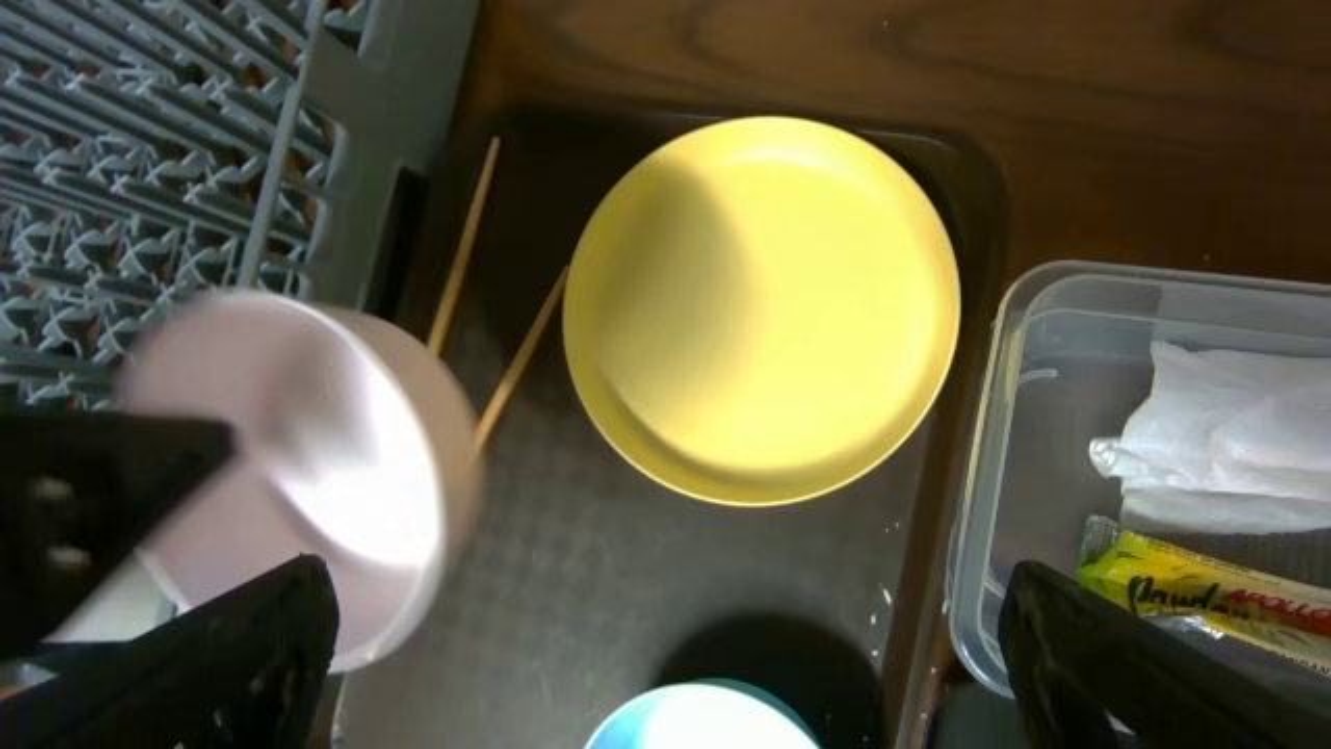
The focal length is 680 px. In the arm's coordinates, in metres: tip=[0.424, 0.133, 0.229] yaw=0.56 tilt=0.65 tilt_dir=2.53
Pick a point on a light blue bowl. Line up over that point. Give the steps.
Light blue bowl: at (703, 714)
Going straight down, the gripper lands at: (802, 526)
Gap right in the picture ≈ -0.044 m
Gap up in the picture ≈ -0.083 m
Picture right, in the arm's axes = (cos(yaw), sin(yaw)) = (cos(0.56), sin(0.56)) = (0.847, 0.531)
Picture up, in the arm's axes = (-sin(yaw), cos(yaw)) = (-0.531, 0.847)
Move = gap right · picture right + gap up · picture up = -0.044 · (0.847, 0.531) + (-0.083) · (-0.531, 0.847) = (0.007, -0.094) m
New position = tip + move = (0.424, 0.133) + (0.007, -0.094) = (0.431, 0.039) m
Length of the move = √(0.007² + (-0.094)²) = 0.094 m
Lined up already (within 0.02 m)? 0.094 ≥ 0.02, so no
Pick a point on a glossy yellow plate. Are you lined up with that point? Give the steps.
Glossy yellow plate: at (764, 298)
Going straight down, the gripper lands at: (802, 526)
Gap right in the picture ≈ -0.016 m
Gap up in the picture ≈ 0.110 m
Picture right, in the arm's axes = (cos(yaw), sin(yaw)) = (cos(0.56), sin(0.56)) = (0.847, 0.531)
Picture up, in the arm's axes = (-sin(yaw), cos(yaw)) = (-0.531, 0.847)
Move = gap right · picture right + gap up · picture up = -0.016 · (0.847, 0.531) + 0.110 · (-0.531, 0.847) = (-0.072, 0.085) m
New position = tip + move = (0.424, 0.133) + (-0.072, 0.085) = (0.352, 0.218) m
Length of the move = √((-0.072)² + 0.085²) = 0.111 m
Lined up (within 0.02 m)? 0.111 ≥ 0.02, so no
